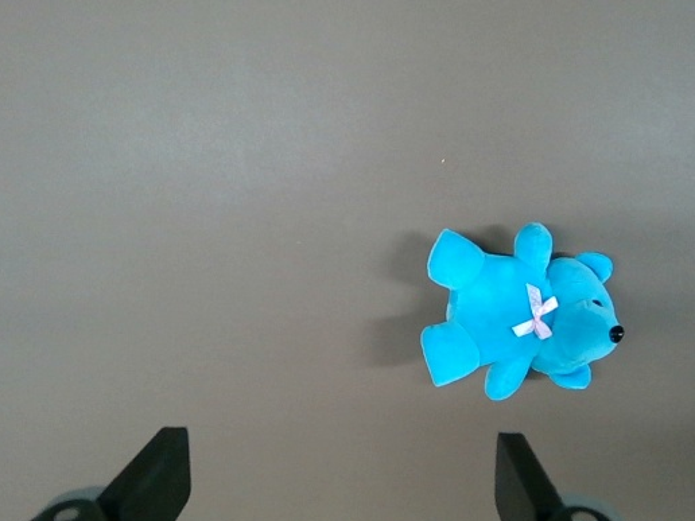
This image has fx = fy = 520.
What's the depth to the point at column 352, row 127?

20.7 inches

What's the depth to the point at column 423, row 94?

20.2 inches

What's the depth to the point at column 175, row 330?

22.7 inches

What's the depth to the point at column 233, row 287?

22.2 inches

What's the depth to the point at column 210, row 90?

20.9 inches

What's the depth to the point at column 639, row 489?

22.0 inches

Let me know whether the point at column 135, row 249 is farther from the camera than 40 inches.

No

